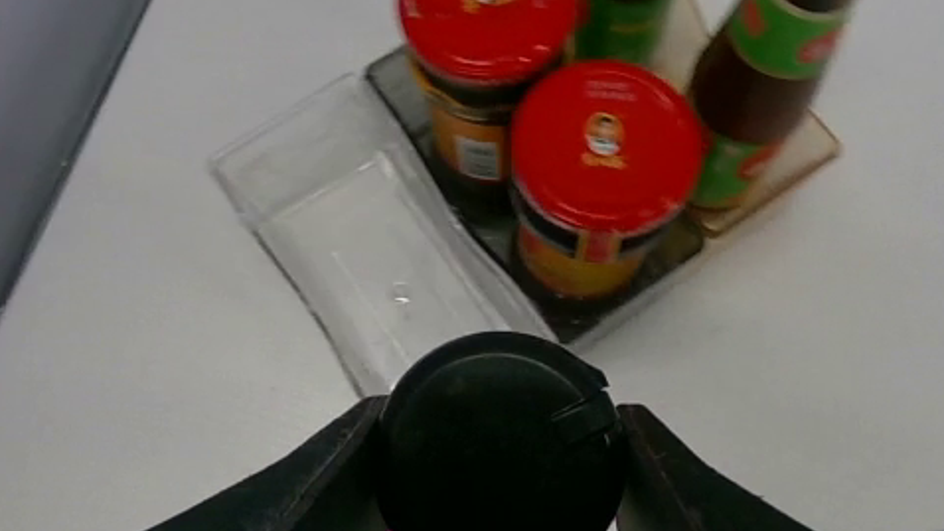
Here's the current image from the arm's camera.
Measured side to side, is the jar @ column 607, row 139 larger than 42 millimeters?

yes

Tell me the distance from the camera to the jar @ column 607, row 139. Report lengths in millimetres. A rough figure will do.

268

